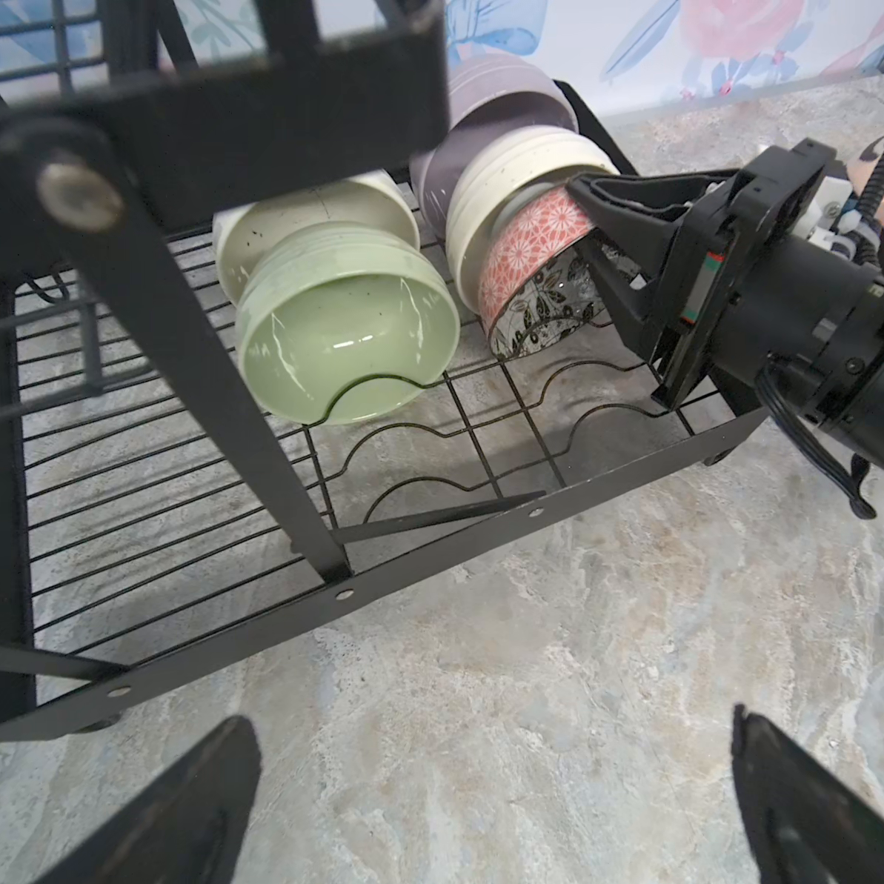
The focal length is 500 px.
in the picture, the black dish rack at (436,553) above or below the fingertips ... above
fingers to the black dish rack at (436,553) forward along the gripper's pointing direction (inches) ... 5.0
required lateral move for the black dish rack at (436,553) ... left
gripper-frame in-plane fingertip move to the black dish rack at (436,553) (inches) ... 1.2 to the left, then 2.3 down
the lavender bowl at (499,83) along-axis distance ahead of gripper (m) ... 0.279
